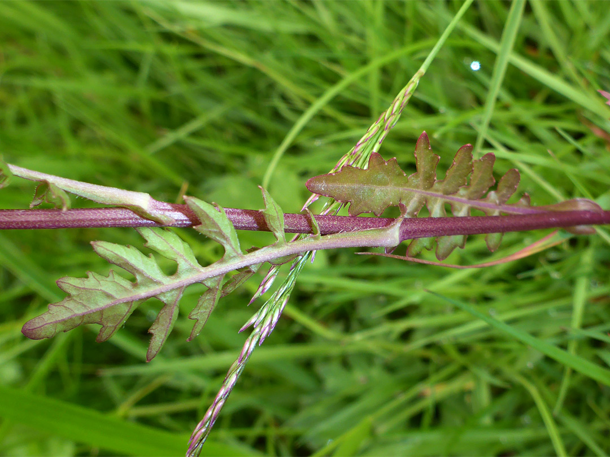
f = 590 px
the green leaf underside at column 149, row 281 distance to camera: 12.3 cm
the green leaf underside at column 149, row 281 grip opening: 2.5 cm
